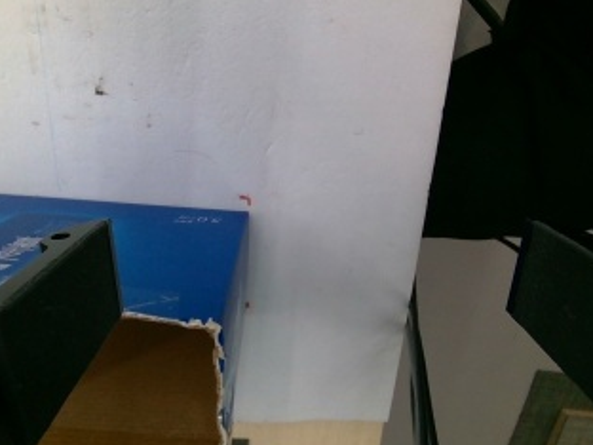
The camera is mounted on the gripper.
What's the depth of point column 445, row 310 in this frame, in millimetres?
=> 1148
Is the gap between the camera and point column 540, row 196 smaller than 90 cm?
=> yes
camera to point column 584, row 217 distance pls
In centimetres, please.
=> 41.6
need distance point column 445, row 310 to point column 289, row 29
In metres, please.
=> 1.022
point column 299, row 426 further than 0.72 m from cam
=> no
